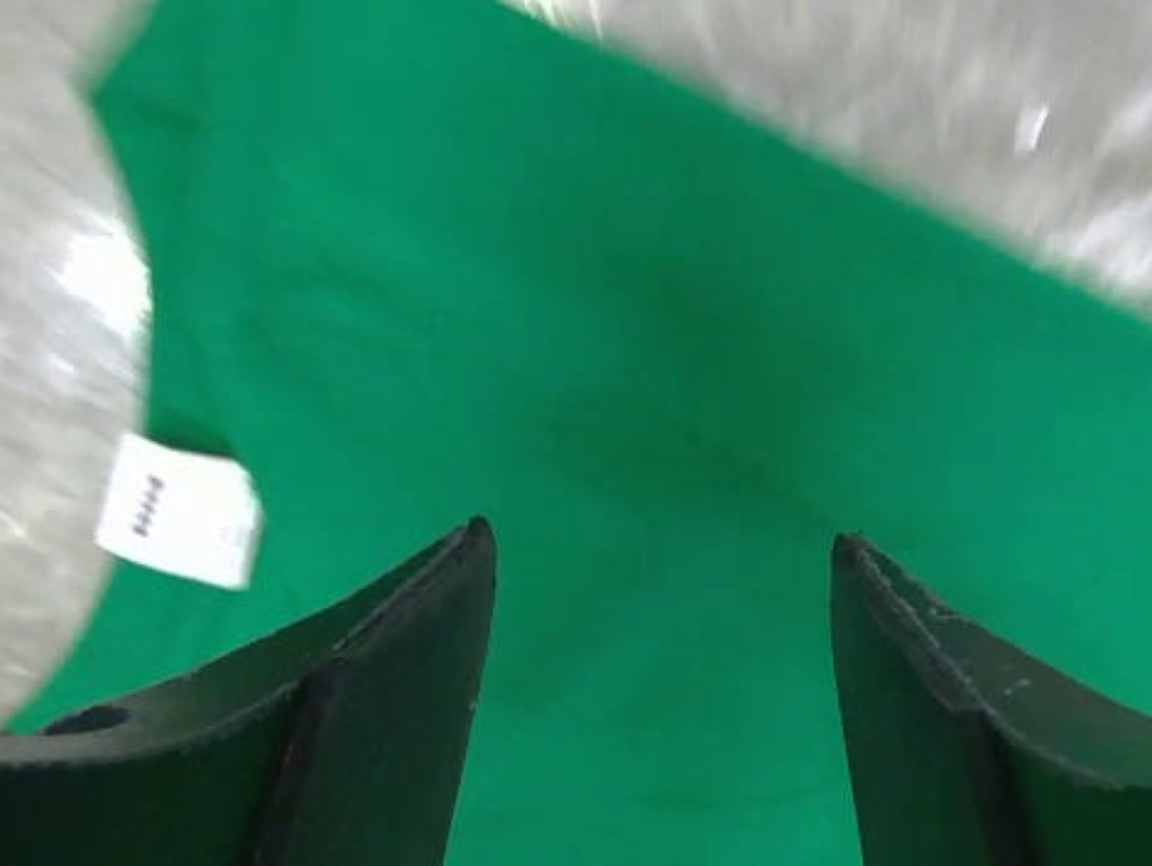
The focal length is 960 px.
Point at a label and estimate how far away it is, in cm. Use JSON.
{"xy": [175, 509], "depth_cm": 21.9}
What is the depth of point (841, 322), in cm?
22.7
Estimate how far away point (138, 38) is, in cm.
18.6
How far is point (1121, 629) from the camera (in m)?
0.274
